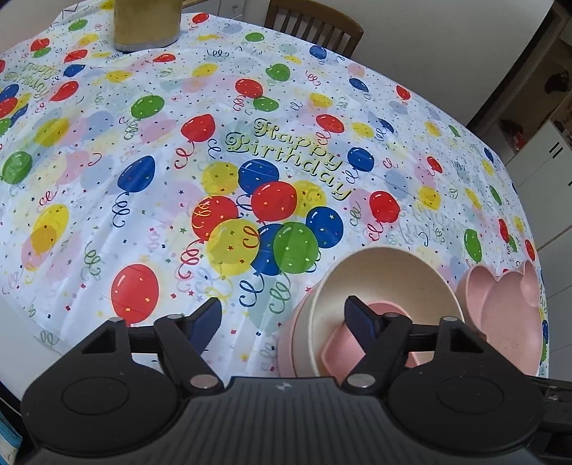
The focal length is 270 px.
Is the spot at 165,180 farther from the camera than the spot at 460,87?
no
What distance is the spot at 504,264 from the camera at?
32.3 cm
camera to the spot at 132,239 distance pls
19.6 cm
How far into the scene is the spot at 324,204, counting from the camera?
27.2 cm
